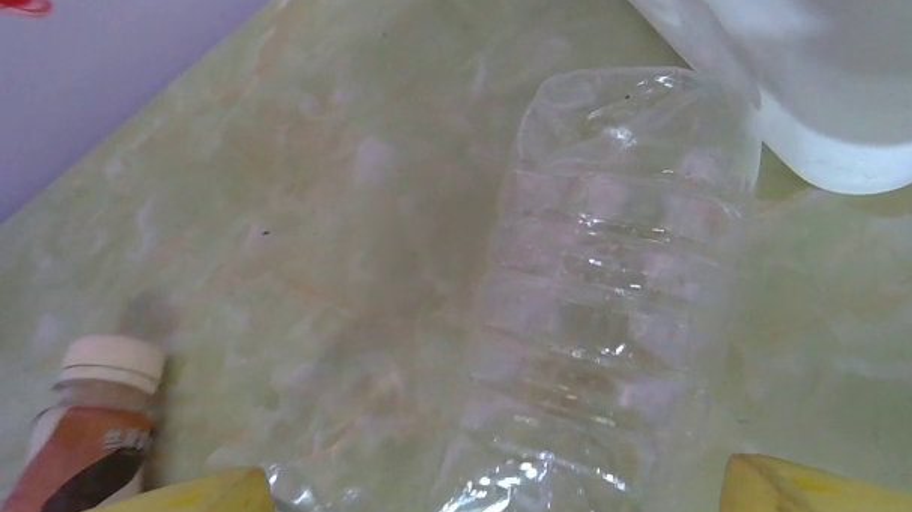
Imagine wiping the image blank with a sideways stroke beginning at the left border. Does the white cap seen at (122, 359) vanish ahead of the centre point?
Yes

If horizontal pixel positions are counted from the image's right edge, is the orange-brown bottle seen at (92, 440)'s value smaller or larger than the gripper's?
Larger

